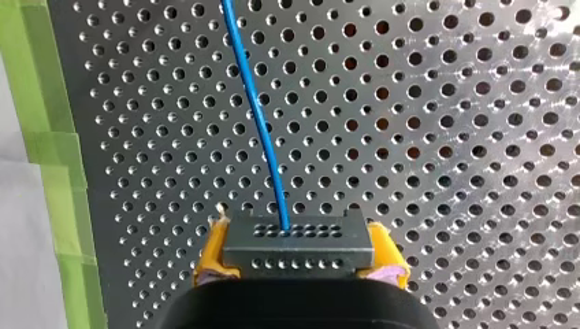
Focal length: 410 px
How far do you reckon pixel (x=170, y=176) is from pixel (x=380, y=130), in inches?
About 6.4 in.

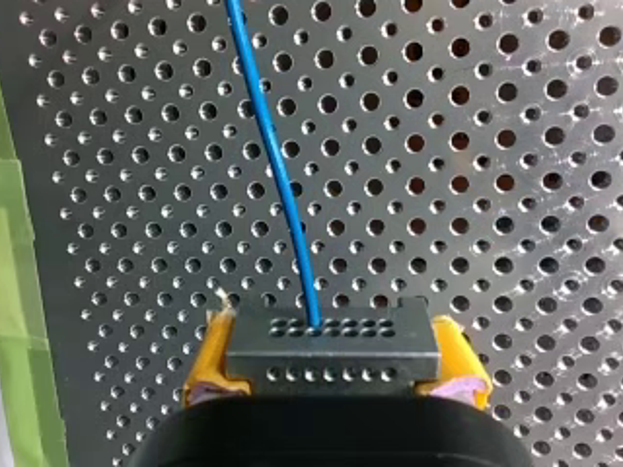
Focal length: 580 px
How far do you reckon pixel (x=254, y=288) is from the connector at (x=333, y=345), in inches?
About 8.1 in.

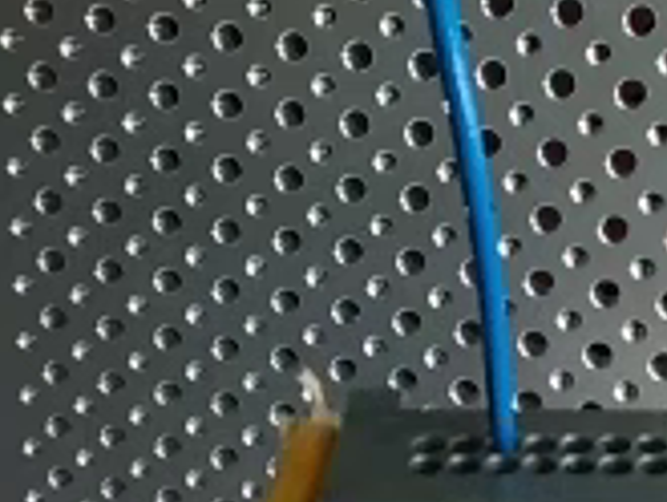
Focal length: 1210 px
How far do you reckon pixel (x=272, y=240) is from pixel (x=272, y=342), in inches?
About 1.3 in.

